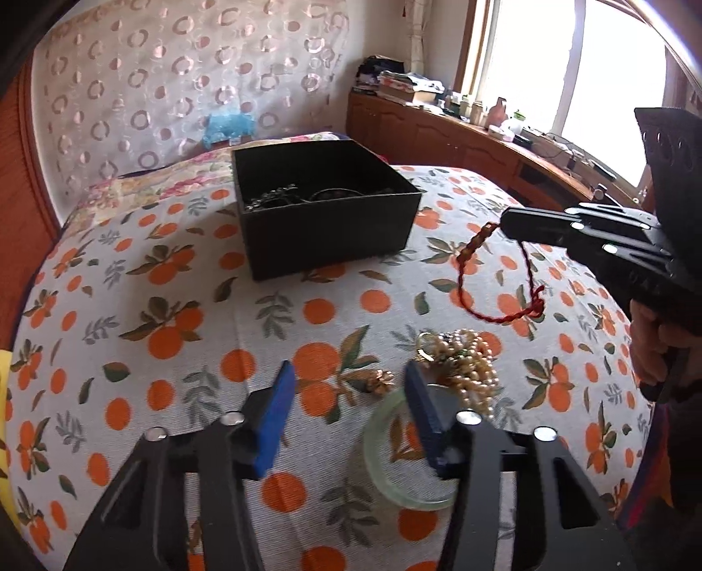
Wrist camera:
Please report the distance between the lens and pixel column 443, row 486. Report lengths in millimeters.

roughly 108 mm

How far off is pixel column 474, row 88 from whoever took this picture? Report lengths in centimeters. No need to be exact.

roughly 135 cm

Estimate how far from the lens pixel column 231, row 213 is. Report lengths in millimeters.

roughly 235 mm

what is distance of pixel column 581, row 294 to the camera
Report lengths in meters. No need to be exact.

roughly 0.23 m

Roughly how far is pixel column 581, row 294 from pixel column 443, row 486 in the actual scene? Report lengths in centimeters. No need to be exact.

roughly 28 cm

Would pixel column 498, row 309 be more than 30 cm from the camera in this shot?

no

